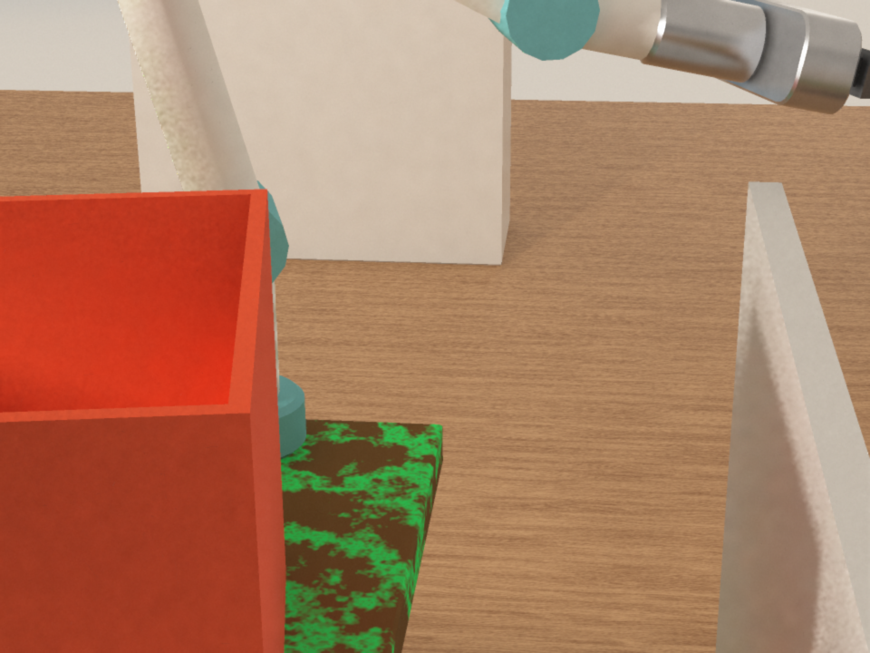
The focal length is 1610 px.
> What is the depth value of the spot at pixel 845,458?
64.3cm or so.
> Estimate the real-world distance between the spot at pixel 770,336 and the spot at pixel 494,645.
148.8cm or so.
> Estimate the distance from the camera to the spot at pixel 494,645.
225.2cm from the camera.
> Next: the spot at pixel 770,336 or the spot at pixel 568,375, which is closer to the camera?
The closer one is the spot at pixel 770,336.
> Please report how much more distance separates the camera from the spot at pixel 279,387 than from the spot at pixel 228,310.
Estimated 20.6cm.
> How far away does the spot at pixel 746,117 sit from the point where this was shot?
Around 484.6cm.
